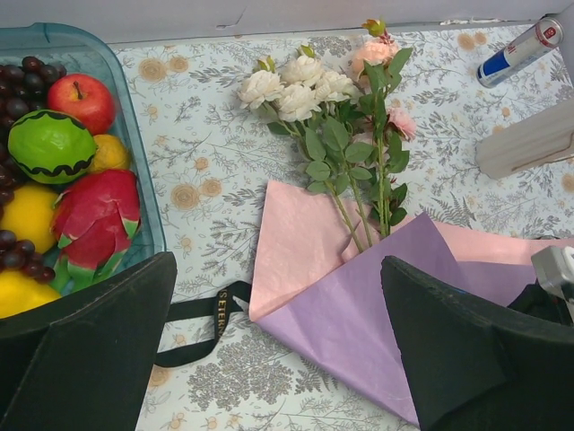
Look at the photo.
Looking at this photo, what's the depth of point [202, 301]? Its depth is about 48.6 centimeters.
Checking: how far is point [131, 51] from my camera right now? I'd say 52.7 centimeters.
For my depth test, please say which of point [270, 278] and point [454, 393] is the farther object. Point [270, 278] is deeper.
